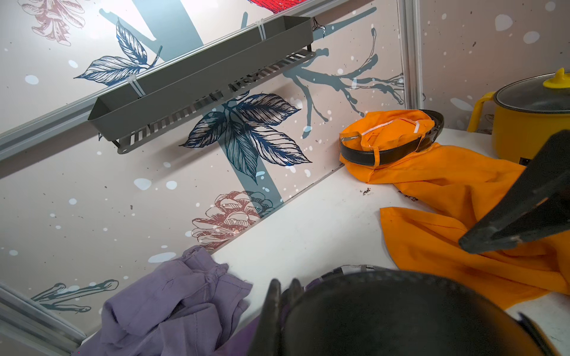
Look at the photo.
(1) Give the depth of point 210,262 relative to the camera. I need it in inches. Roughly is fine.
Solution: 20 inches
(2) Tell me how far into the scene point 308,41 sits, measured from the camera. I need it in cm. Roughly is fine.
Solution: 38 centimetres
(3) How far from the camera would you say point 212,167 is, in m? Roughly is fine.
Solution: 0.54 metres
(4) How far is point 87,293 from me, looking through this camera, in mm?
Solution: 504 millimetres
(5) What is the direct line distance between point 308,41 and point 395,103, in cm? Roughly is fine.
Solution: 49 centimetres
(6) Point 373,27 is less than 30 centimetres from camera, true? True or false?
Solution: False
